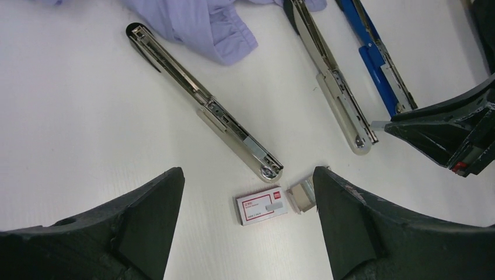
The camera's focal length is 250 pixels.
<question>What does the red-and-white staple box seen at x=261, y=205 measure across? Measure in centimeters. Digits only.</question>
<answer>3.9</answer>
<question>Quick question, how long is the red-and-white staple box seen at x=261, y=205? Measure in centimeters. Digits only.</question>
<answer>7.2</answer>
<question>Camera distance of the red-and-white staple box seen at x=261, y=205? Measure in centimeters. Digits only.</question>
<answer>35.1</answer>
